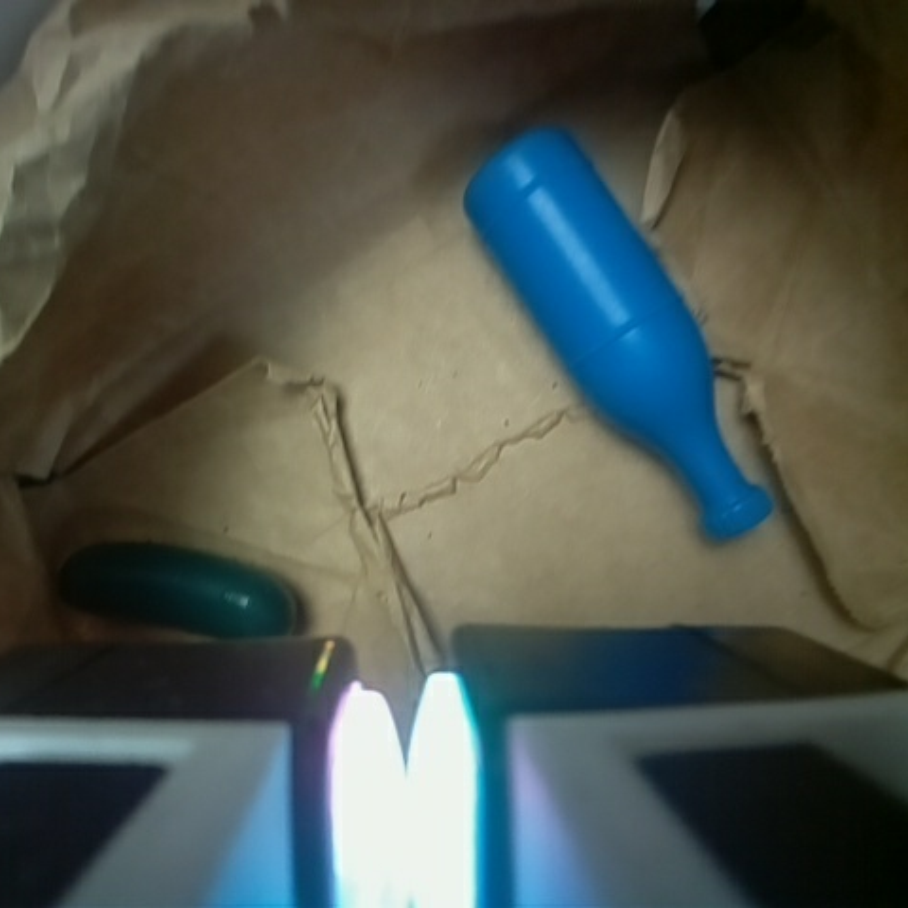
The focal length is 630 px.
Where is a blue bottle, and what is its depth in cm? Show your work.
Location: (598, 294)
Edges: (501, 151), (756, 527)
Span in the image = √((756 − 501)² + (527 − 151)²) = 454 px
Actual span ≈ 11.1 cm
Distance = focal length × actual span / span in the image = 630 × 11.1 / 454 = 15.4 cm
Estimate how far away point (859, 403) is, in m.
0.152
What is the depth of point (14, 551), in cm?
15.9
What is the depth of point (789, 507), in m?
0.157
